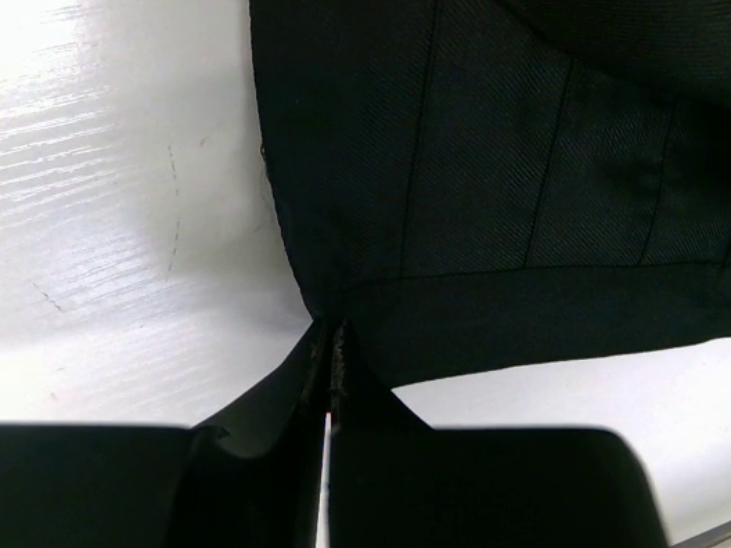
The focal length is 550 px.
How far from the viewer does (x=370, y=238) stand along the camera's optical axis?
163mm

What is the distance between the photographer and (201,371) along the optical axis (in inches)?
6.59

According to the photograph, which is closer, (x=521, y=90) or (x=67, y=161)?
(x=67, y=161)

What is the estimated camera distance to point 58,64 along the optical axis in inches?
4.48

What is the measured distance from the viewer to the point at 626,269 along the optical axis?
0.191 metres

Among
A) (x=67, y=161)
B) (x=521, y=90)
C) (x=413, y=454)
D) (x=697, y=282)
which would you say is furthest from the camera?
(x=697, y=282)

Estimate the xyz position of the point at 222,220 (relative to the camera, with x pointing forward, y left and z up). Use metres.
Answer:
(0.144, 0.038, 0.014)

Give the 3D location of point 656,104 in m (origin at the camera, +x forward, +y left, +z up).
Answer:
(0.161, -0.086, 0.050)

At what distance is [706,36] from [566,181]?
0.051 meters

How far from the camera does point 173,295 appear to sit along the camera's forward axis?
15.1cm

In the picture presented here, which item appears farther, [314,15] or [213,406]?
[213,406]

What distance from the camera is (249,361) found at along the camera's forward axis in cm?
17.1

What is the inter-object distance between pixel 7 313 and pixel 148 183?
0.052m

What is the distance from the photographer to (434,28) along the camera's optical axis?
13.6cm

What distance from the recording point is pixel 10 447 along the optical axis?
33 mm

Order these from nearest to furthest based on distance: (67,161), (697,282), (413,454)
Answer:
1. (413,454)
2. (67,161)
3. (697,282)

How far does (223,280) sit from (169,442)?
0.123 m

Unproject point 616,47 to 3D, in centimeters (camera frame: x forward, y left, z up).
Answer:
(14.3, -6.6, 6.0)

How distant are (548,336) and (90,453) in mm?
185

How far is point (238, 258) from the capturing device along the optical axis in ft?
0.495

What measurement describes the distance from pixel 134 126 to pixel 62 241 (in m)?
0.035

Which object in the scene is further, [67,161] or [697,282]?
[697,282]

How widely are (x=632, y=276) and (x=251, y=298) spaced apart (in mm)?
132
